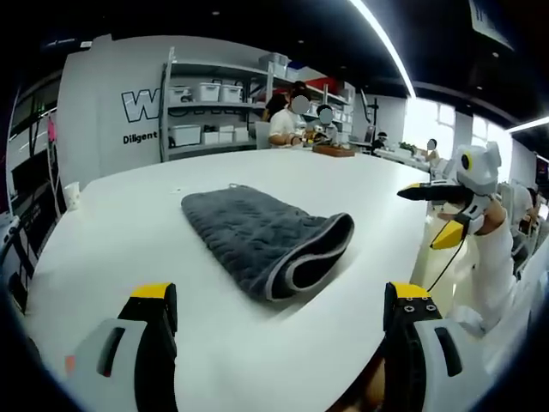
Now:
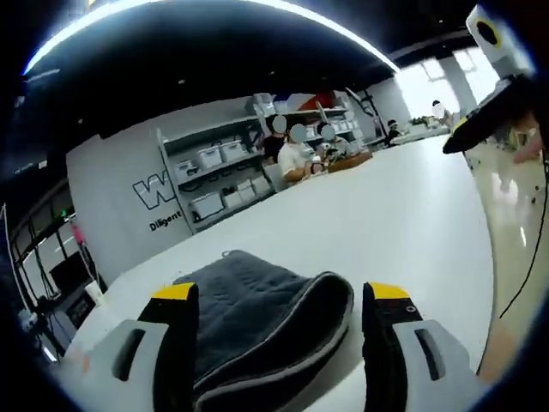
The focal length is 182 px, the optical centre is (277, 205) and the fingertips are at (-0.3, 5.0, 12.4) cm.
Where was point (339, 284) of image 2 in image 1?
[347, 221]
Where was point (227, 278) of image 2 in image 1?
[250, 203]
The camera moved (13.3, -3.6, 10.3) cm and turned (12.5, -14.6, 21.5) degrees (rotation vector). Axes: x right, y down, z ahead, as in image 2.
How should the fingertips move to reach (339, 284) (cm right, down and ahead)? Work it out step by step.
Same point in image 1: (347, 221)
Lens distortion: large, but it mostly cancels out here
Corrected for the turn = (347, 221) rotated by (-12.5, 14.6, -21.5) degrees = (419, 225)
Parallax in x = 419 - 339 = 80 px
Pixels from centre = 419 - 277 = 142 px
Depth = (focal length · move right - pixels from centre · move ahead) / parallax = (182 · 13.3 - 142 · 10.3) / 80 = (2420.6 - 1462.6) / 80 = 958 / 80 = 12.0 cm
Right of the camera ≈ 4.5 cm
Down from the camera ≈ 5.8 cm
From the fingertips = (right, down, depth) - fingertips = (4.5, 5.8, 12.0) - (-0.3, 5.0, 12.4) = (4.8, 0.8, -0.4) cm
Between the fingers? maybe
